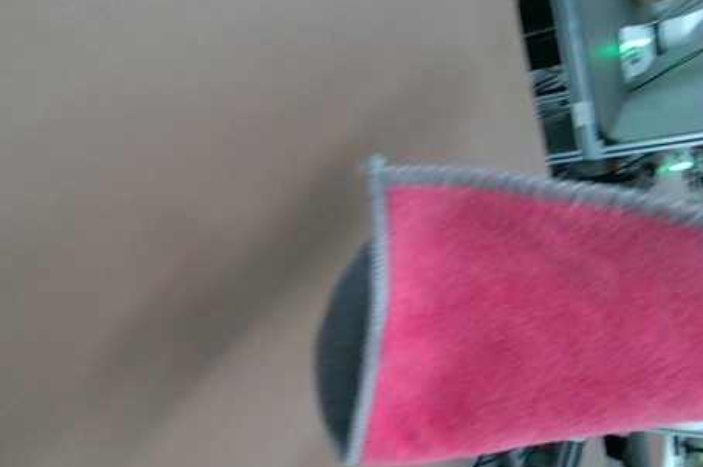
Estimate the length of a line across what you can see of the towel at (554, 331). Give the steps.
Physical span ≈ 11.6 cm
Opposite edges: (554, 180), (554, 439)
Span in the image = 439 − 180 = 259 px
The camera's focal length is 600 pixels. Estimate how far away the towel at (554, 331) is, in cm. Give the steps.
Depth = focal length × physical span ÷ span in the image = 600 × 11.6 ÷ 259 = 26.9 cm
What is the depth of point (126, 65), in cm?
53.5
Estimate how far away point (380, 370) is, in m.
0.282
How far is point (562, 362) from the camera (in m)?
0.254
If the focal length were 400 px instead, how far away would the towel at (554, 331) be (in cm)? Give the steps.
Depth = focal length × physical span ÷ span in the image = 400 × 11.6 ÷ 259 = 17.9 cm
